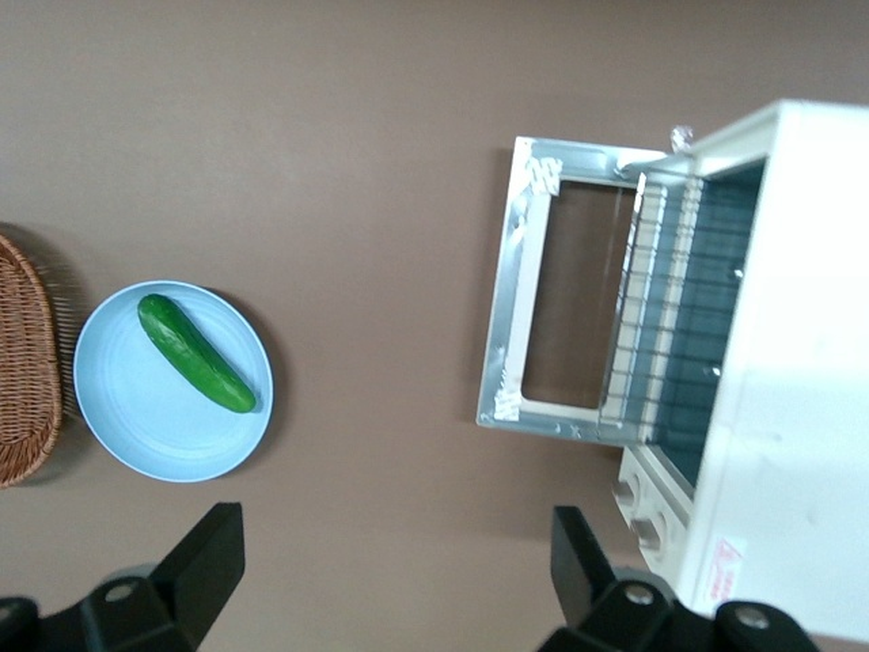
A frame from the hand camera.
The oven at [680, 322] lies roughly 0.420 meters from the fingertips.
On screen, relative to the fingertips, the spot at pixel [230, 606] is lower.
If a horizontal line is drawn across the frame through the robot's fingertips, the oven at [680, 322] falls above it.
